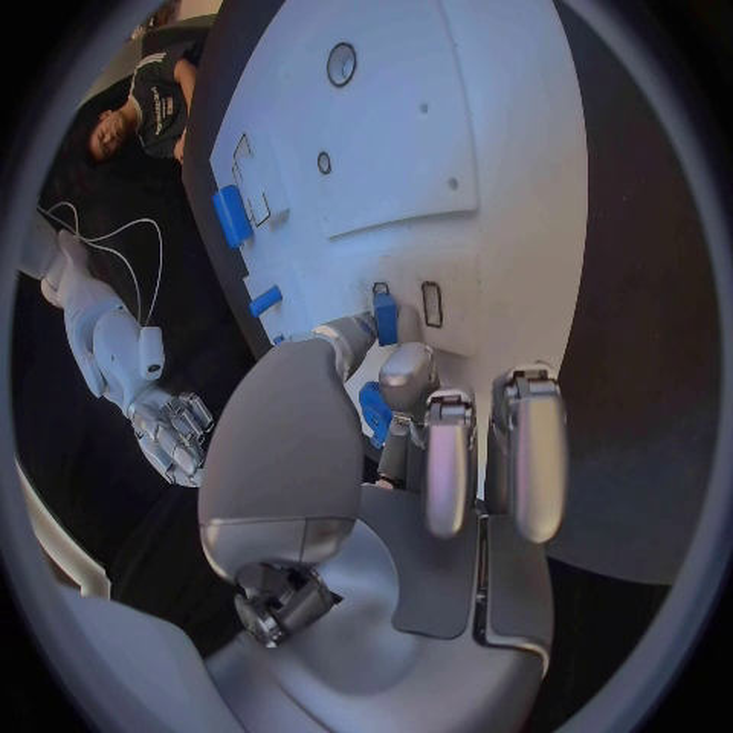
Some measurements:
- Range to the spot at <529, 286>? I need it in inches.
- 3.3 in.
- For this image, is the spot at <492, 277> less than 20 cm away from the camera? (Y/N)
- Y.
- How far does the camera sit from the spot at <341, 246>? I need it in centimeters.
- 14.7 cm.
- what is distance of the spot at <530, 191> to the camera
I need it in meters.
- 0.064 m.
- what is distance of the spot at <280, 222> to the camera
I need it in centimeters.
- 17.5 cm.
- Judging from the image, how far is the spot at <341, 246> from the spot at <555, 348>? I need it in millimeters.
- 152 mm.
